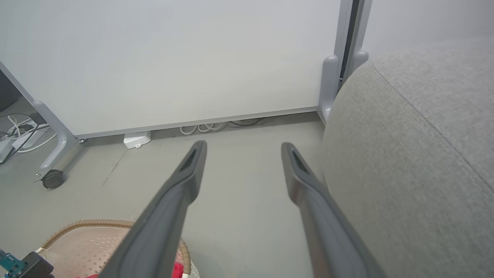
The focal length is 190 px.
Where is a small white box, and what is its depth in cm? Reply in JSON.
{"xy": [136, 139], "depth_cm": 71.6}
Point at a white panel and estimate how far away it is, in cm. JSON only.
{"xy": [173, 58], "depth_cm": 51.5}
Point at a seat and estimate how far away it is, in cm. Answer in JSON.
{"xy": [417, 154], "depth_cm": 15.5}
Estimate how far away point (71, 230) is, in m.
0.33
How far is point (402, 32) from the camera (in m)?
0.47
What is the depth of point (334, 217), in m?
0.06
